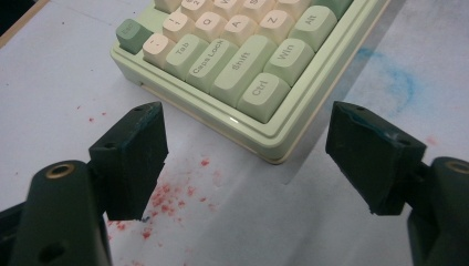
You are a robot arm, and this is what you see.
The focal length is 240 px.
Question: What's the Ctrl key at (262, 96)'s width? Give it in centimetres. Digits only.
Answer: 1.7

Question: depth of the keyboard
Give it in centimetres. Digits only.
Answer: 12.4

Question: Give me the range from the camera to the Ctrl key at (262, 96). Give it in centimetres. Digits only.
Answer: 11.2

